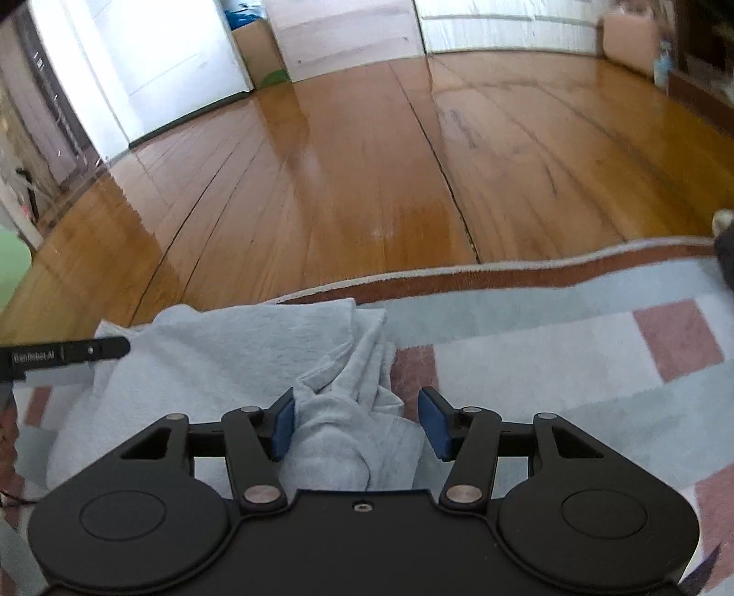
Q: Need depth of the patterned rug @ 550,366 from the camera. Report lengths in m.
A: Approx. 0.162 m.
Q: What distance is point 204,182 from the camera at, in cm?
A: Approx. 48.5 cm.
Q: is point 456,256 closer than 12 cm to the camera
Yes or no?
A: No.
